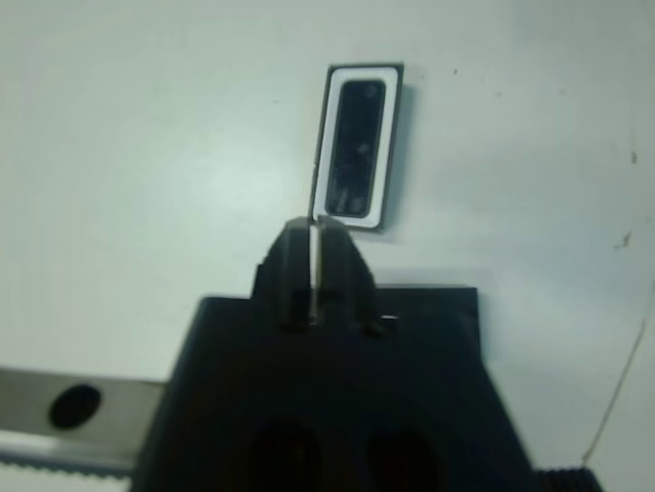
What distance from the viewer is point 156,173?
0.815 feet

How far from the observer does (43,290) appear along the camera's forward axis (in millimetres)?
268

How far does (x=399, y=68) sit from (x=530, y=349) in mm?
186

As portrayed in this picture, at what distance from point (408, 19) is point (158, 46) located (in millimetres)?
204

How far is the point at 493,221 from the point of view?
7.36 inches

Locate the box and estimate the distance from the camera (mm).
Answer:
[358, 142], 187 mm

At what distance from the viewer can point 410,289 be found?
0.637 ft

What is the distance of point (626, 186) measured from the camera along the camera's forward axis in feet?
0.55

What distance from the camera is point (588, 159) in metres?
0.17

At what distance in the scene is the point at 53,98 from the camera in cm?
27.8

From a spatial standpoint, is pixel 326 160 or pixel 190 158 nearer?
pixel 326 160

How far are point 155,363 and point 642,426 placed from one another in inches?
12.68

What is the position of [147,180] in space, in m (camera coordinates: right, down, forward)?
(-0.133, -0.055, 0.250)

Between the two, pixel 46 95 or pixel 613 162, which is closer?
pixel 613 162

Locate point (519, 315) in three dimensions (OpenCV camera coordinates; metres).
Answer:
(0.126, 0.040, 0.181)

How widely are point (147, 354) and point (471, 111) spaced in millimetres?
295

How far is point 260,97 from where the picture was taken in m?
0.23
